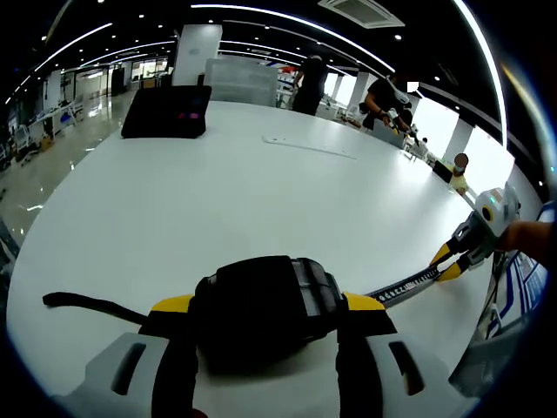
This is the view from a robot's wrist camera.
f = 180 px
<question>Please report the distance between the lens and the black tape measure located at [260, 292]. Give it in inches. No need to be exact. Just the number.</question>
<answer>3</answer>
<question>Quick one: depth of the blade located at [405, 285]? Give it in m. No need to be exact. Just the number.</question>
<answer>0.18</answer>
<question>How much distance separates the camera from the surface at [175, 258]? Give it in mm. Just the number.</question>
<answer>161</answer>
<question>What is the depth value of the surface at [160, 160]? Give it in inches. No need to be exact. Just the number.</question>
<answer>11</answer>
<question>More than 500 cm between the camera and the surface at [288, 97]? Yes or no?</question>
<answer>no</answer>
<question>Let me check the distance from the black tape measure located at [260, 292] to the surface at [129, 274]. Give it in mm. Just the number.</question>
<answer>149</answer>
